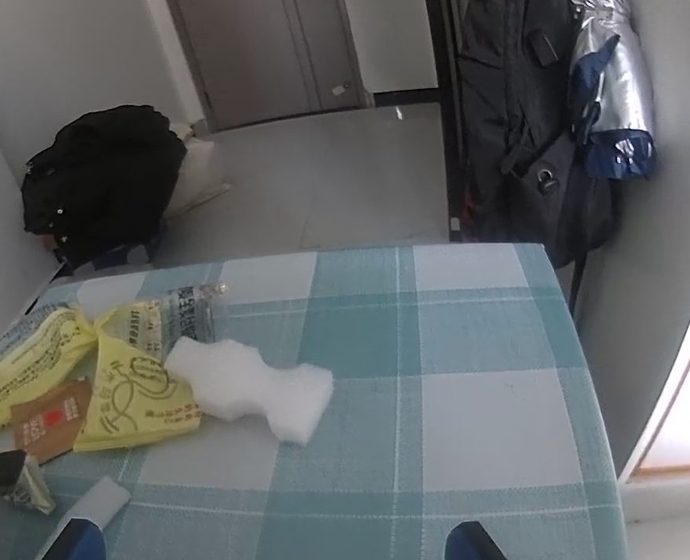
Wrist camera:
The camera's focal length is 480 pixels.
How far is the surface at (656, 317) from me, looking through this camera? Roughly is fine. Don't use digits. forty-one centimetres
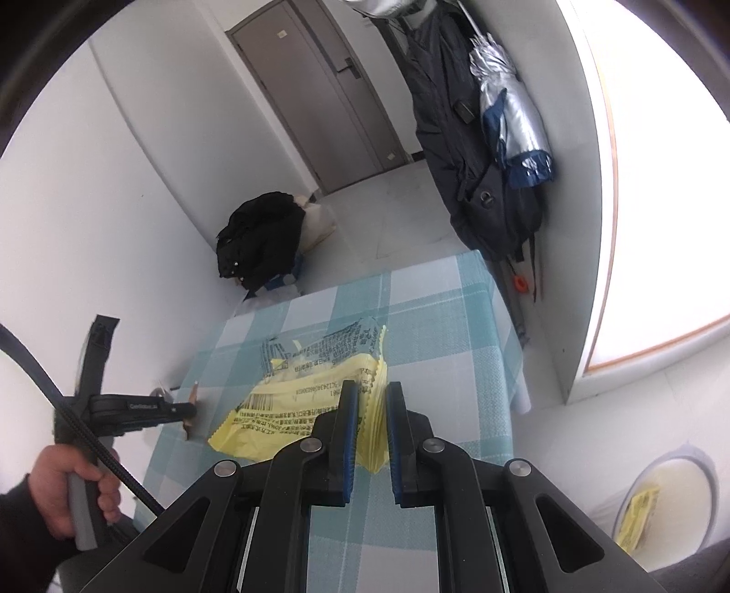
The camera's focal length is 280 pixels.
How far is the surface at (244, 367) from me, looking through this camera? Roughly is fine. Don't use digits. thirty-two centimetres
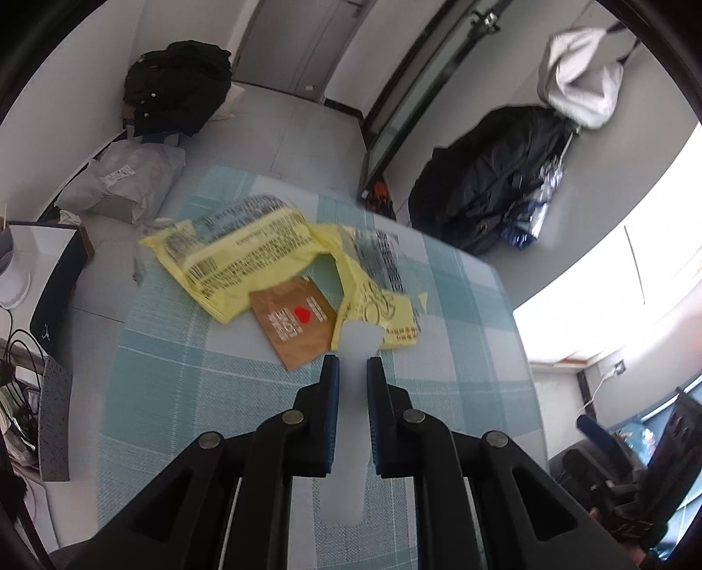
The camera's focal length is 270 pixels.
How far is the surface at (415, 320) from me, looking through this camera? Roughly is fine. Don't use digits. twenty-four centimetres
